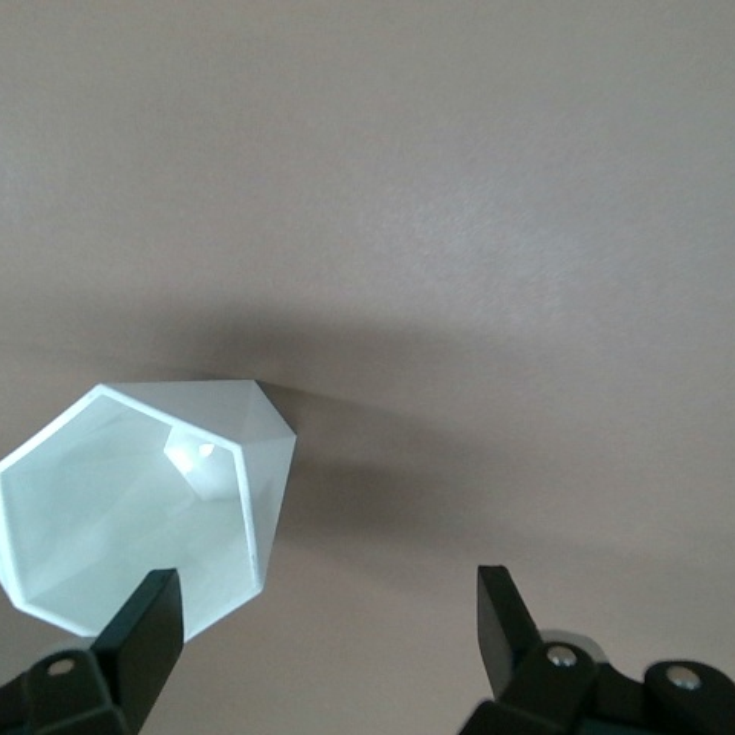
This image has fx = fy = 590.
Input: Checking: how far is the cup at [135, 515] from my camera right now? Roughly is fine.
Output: Approximately 23 centimetres
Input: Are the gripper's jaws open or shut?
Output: Open
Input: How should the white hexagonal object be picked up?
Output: Gently, by its side walls
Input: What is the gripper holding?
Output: Nothing
